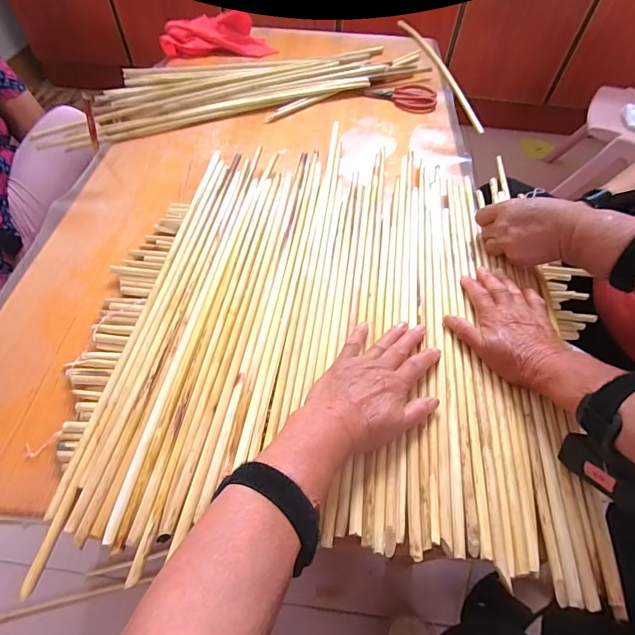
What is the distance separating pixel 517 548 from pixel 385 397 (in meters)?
0.15

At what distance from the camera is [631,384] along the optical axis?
0.28m

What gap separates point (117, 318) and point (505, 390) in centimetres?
42.0

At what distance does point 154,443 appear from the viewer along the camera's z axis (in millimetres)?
345

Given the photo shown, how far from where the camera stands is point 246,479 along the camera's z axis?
243mm

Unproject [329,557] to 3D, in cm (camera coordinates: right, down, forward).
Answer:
(2.0, 42.2, 68.9)

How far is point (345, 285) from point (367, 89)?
491 mm

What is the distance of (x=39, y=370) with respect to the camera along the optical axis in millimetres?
407

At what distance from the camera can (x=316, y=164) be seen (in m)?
0.59

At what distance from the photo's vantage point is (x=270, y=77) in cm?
72.6

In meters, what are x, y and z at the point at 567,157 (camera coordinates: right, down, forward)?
(0.829, -0.532, 1.301)

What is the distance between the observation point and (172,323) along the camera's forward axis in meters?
0.42

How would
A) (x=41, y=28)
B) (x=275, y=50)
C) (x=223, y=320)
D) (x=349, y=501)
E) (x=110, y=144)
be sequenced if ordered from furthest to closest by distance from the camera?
(x=41, y=28) → (x=275, y=50) → (x=110, y=144) → (x=223, y=320) → (x=349, y=501)

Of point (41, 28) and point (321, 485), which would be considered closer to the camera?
point (321, 485)

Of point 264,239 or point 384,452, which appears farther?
point 264,239

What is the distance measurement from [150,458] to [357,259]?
1.025ft

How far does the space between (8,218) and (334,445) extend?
754 millimetres

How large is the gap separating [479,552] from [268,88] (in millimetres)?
754

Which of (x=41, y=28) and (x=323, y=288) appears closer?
(x=323, y=288)

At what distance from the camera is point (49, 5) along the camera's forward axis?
3.894 ft

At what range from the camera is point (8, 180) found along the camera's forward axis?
71.6 cm

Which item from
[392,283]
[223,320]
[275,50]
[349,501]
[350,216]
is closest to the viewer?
[349,501]

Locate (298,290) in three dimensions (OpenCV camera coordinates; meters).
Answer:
(-0.022, -0.031, 0.452)
